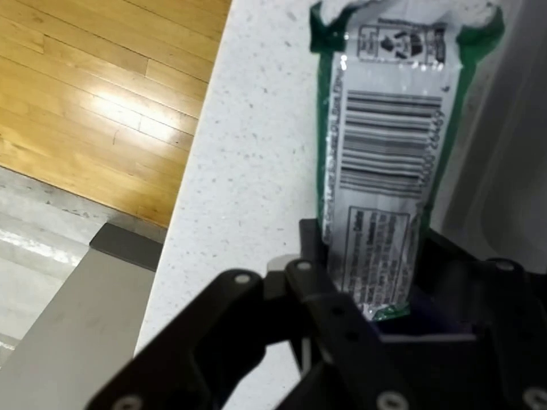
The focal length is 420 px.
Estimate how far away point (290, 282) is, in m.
0.12
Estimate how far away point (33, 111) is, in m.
1.24
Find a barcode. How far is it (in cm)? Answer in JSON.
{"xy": [387, 117], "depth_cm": 12.0}
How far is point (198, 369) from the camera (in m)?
0.09
